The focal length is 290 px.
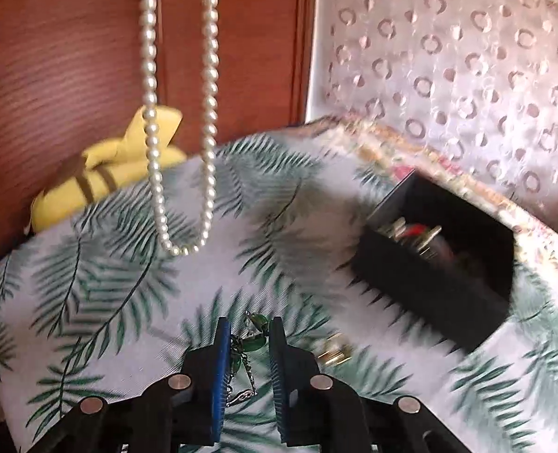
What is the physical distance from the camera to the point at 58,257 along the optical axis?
8.71 inches

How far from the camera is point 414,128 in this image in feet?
6.04

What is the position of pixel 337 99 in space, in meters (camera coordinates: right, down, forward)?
(0.484, -1.023, 2.125)

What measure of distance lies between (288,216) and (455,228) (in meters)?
0.18

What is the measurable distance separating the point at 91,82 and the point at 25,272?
2.140 ft

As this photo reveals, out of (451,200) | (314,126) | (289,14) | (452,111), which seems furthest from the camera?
(452,111)

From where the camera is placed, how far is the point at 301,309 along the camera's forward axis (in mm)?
204

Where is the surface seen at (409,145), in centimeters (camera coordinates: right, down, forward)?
(64.4, -40.6, 127.6)

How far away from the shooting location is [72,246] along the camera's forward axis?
23.5cm

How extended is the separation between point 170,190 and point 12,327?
22.9 centimetres

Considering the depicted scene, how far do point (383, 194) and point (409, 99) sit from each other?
1.85 metres

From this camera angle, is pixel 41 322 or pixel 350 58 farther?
pixel 350 58

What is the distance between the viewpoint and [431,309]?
0.615ft

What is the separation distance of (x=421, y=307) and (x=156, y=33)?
89.0cm

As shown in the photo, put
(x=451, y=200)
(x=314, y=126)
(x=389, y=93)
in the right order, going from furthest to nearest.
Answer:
1. (x=389, y=93)
2. (x=314, y=126)
3. (x=451, y=200)

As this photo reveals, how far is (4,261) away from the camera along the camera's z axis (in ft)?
0.68

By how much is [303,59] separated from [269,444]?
1425 millimetres

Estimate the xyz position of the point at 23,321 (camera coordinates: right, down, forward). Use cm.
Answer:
(-21.5, 7.5, 16.1)

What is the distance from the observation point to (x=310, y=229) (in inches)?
10.89

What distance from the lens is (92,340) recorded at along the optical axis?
0.536ft

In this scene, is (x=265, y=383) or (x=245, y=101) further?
(x=245, y=101)

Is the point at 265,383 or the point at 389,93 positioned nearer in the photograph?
the point at 265,383

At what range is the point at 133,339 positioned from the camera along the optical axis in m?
0.17
